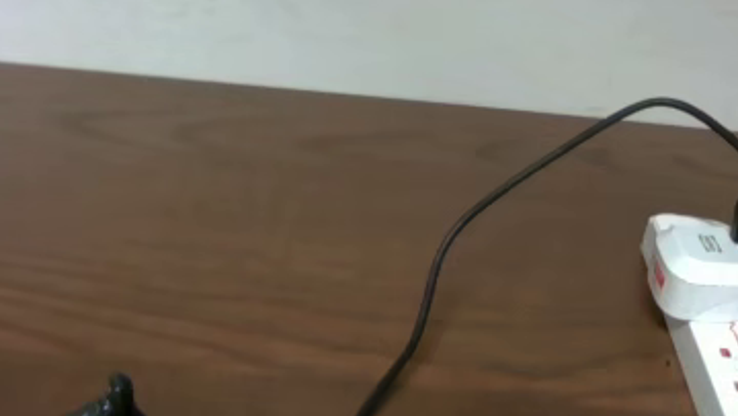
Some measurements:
Of the surface at (384, 316) and the surface at (618, 31), which has the smaller depth?
the surface at (384, 316)
which is deeper the surface at (583, 5) or the surface at (411, 275)
the surface at (583, 5)
Out of the surface at (218, 154) and the surface at (374, 287), which is closer in?
the surface at (374, 287)
From this vantage point, how far off is the surface at (486, 115)? In inches, please. Roughly is fine.
23 inches
Find the distance between the surface at (218, 154) and the surface at (618, 31). In inches, please. Roughly is fine.
14 inches
